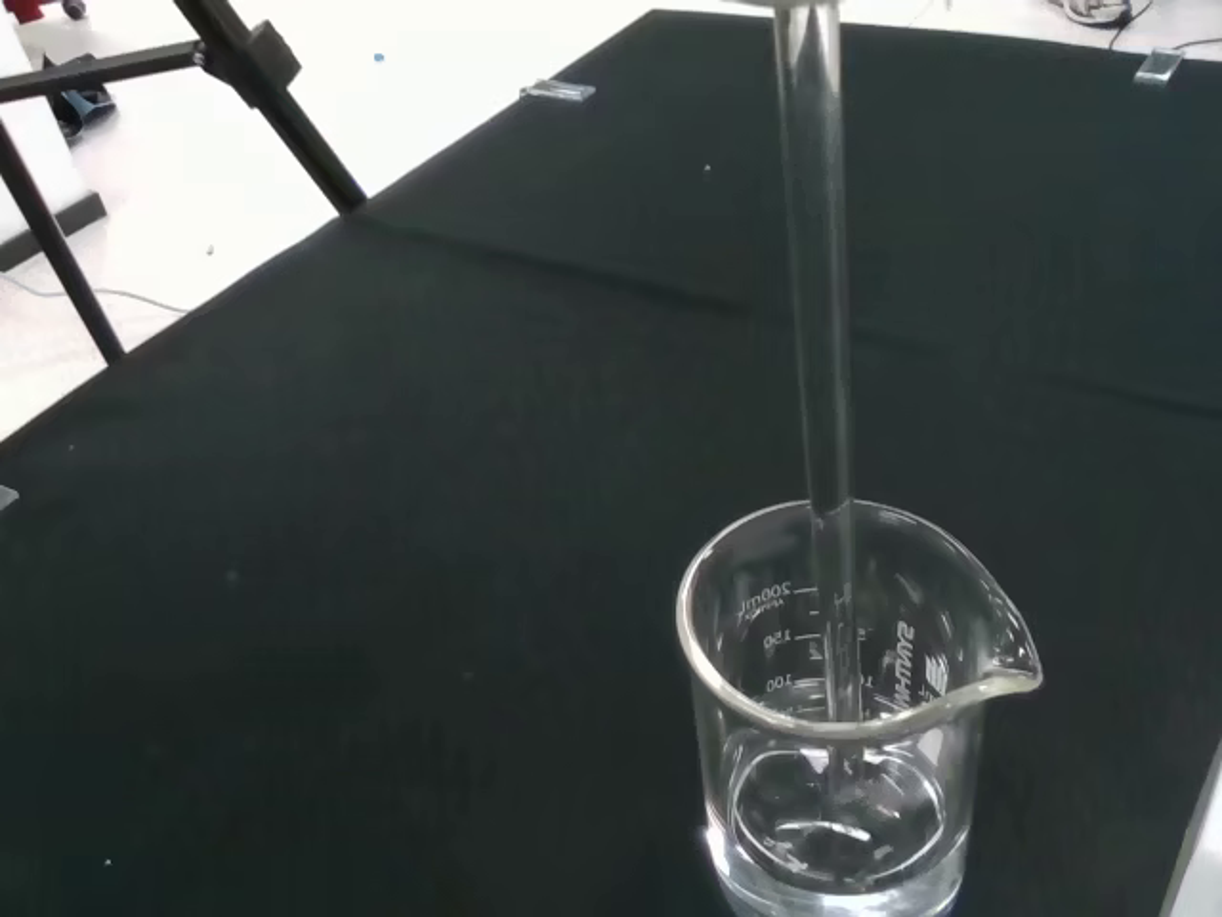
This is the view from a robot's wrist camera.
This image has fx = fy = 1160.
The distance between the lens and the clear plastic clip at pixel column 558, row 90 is 73.9 cm.
